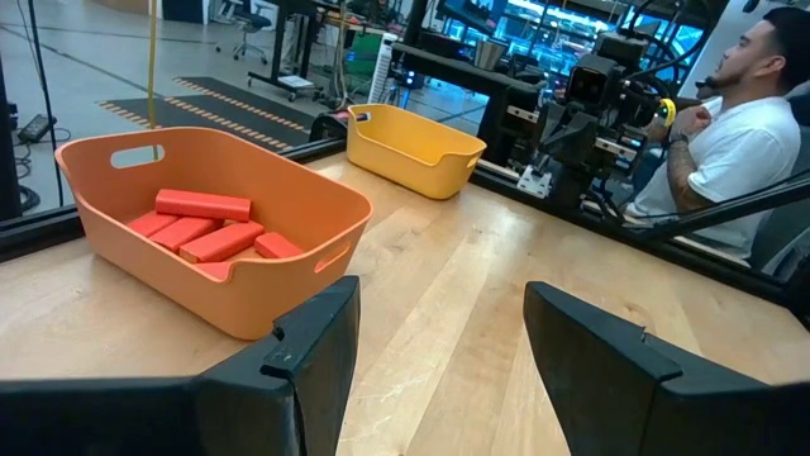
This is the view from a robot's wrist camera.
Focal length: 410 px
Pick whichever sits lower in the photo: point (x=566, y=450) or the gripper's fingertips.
In the photo, point (x=566, y=450) appears lower than the gripper's fingertips.

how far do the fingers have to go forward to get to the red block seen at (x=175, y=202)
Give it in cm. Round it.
24 centimeters from the fingertips.

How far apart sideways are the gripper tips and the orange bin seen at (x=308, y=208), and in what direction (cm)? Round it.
Probably 10 centimeters to the left.

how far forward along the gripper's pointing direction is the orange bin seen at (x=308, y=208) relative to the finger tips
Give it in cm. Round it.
Roughly 26 centimeters.

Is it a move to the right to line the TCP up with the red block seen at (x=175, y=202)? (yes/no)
no

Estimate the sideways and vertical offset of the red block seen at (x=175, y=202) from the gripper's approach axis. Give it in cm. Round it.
It's 21 centimeters to the left and 4 centimeters down.

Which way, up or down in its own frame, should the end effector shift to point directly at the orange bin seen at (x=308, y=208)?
Shift down.

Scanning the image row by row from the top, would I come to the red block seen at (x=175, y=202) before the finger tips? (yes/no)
Yes.

